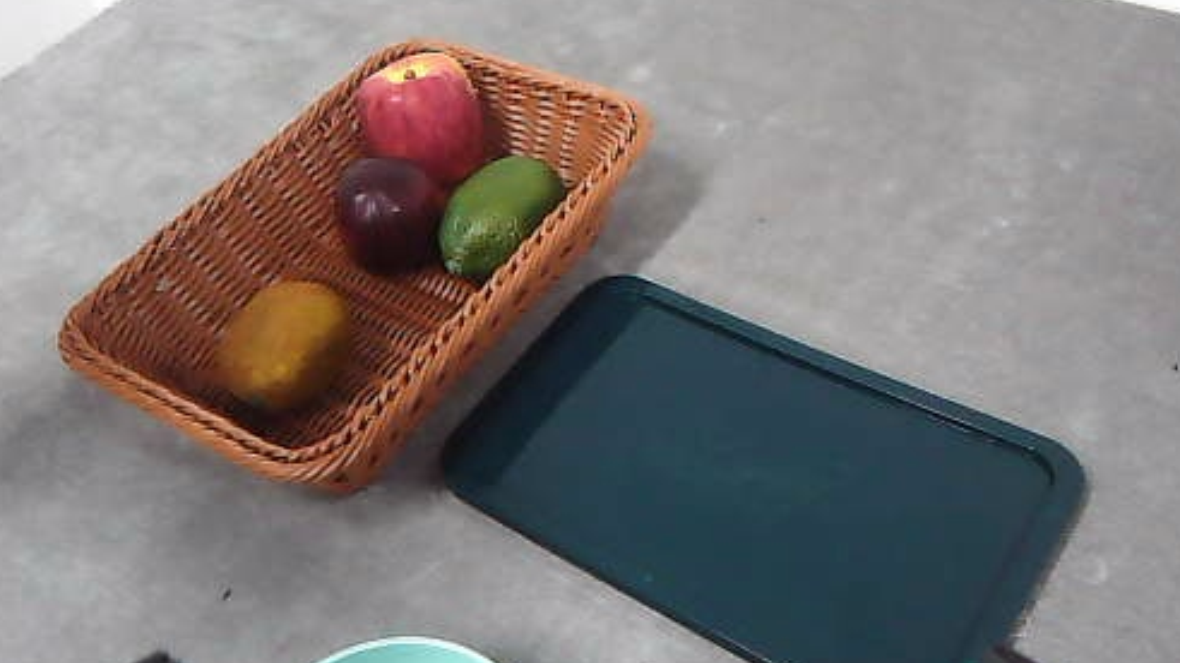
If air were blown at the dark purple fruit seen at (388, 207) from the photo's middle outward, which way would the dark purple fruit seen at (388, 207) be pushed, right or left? left
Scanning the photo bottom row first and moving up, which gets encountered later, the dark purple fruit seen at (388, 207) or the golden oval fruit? the dark purple fruit
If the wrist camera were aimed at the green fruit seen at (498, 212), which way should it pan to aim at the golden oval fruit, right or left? left
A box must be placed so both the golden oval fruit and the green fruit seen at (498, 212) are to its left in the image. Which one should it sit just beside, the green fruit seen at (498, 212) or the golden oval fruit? the green fruit
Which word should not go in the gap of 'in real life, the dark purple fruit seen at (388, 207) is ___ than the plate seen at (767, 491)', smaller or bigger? bigger
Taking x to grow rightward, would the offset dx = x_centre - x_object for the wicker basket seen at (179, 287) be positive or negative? positive
